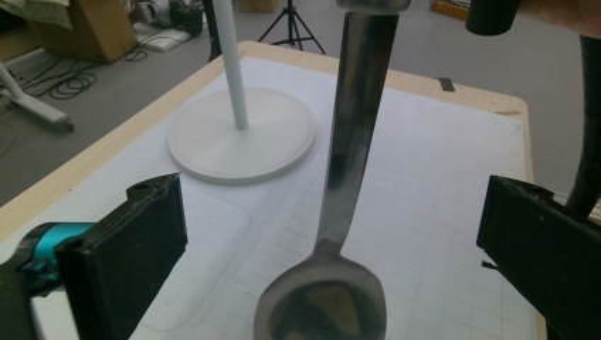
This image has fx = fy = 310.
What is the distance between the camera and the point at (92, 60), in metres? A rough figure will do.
That's 1.92 m.
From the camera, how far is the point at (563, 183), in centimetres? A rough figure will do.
Roughly 125 cm from the viewpoint.
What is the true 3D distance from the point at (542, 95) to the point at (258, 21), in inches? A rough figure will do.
Close to 78 in.
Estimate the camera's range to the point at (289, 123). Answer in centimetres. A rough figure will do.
Roughly 44 cm.
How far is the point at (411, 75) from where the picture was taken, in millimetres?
It's roughly 600 mm from the lens.
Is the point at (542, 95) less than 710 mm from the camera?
no
